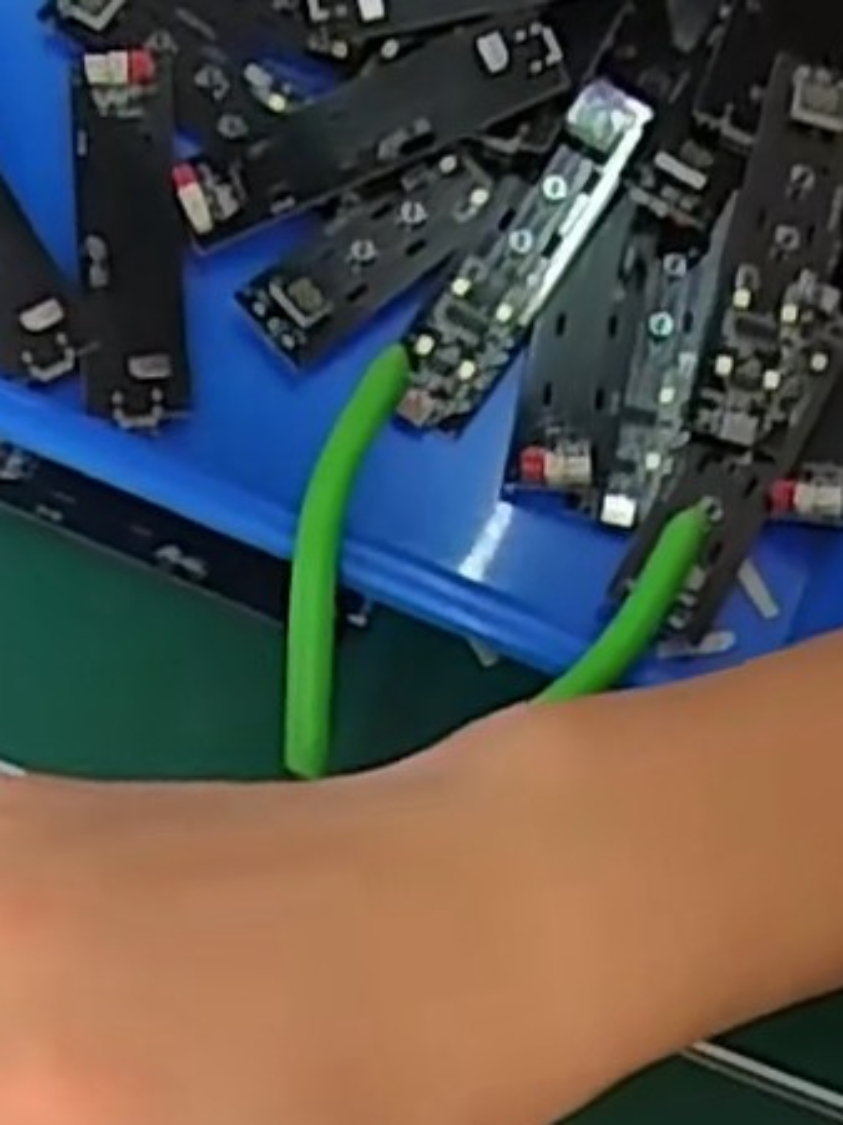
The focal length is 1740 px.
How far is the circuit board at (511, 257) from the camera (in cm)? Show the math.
Opposite edges: (635, 97), (407, 424)
Real size ≈ 9.0 cm
Apparent size = √((635 - 407)² + (424 - 97)²) = 399 px
Distance = focal length · real size / apparent size = 1740 · 9.0 / 399 = 39.2 cm
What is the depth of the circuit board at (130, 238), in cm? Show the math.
Opposite edges: (122, 49), (139, 431)
Real size ≈ 8.6 cm
Apparent size = √((139 - 122)² + (431 - 49)²) = 382 px
Distance = focal length · real size / apparent size = 1740 · 8.6 / 382 = 39.2 cm
